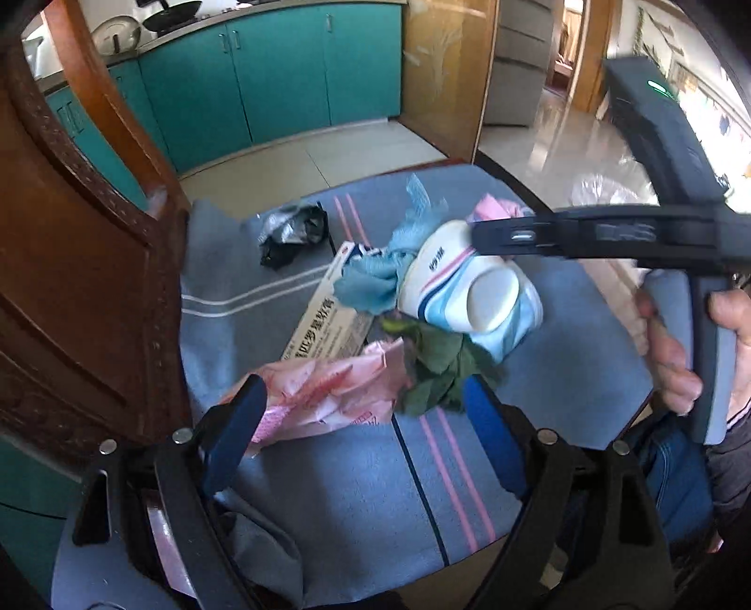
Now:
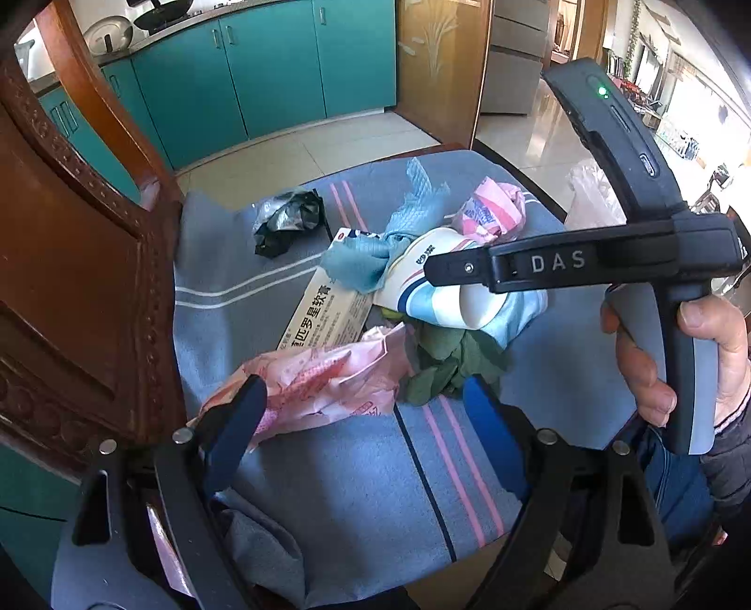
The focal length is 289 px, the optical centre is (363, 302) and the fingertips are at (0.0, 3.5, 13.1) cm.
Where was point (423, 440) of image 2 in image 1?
[419, 449]
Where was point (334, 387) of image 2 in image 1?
[336, 398]
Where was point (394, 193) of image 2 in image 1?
[396, 209]
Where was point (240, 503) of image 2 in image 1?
[242, 505]
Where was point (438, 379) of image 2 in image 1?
[434, 390]
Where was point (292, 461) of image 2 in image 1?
[293, 466]
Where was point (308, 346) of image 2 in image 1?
[311, 358]
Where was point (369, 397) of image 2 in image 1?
[368, 407]
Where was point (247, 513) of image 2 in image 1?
[249, 515]
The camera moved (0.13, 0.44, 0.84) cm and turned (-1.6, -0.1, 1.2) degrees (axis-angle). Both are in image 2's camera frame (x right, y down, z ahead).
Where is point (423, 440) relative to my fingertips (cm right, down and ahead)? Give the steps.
In image 1: (419, 449)
Lens distortion: too large to triangulate
Depth by eye ≈ 17.7 cm
Right of the camera ≈ 4.1 cm
Down from the camera ≈ 9.4 cm
Offset = (right, down, depth) - fingertips = (4.1, 9.4, 17.7) - (0.0, 3.5, 13.1) = (4.1, 5.9, 4.6) cm
Between the fingers? no
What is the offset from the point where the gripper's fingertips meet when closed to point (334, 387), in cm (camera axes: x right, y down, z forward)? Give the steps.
In image 1: (336, 398)
Lens distortion: small
Without the rotation = (336, 398) rotated by (1.6, 0.1, -1.2) degrees = (339, 390)
Parallax in x = 339 - 334 = 5 px, too small to triangulate
Depth by eye ≈ 13.2 cm
Right of the camera ≈ -1.4 cm
Down from the camera ≈ 4.1 cm
Offset = (right, down, depth) - fingertips = (-1.4, 4.1, 13.2) - (0.0, 3.5, 13.1) = (-1.4, 0.6, 0.1) cm
Between the fingers? yes
